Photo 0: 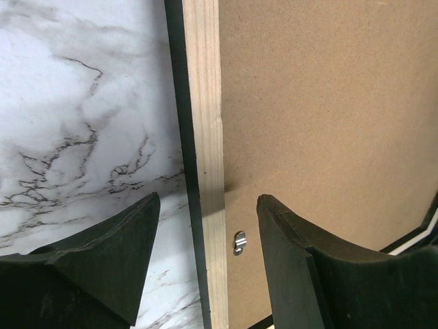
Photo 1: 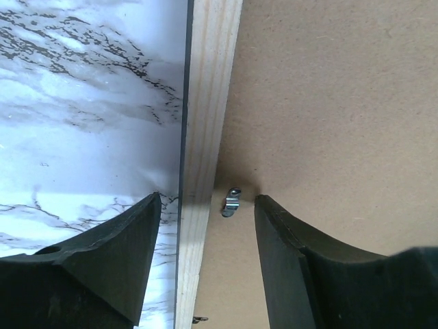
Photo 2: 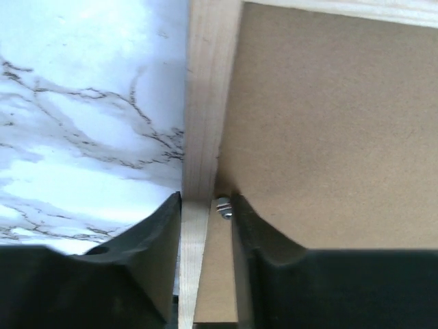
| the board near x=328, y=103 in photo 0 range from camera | 0.18 metres |
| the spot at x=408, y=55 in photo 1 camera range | 0.12 metres |
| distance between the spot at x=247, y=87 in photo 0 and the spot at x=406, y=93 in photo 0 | 0.16 metres |
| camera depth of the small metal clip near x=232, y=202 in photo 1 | 0.16 metres |
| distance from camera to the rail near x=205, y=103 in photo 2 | 0.11 metres |
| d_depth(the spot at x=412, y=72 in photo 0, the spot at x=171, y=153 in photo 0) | 0.07 metres |
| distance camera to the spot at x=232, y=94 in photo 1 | 0.12 metres |
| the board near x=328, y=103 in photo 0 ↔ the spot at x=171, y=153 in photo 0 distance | 0.11 metres |
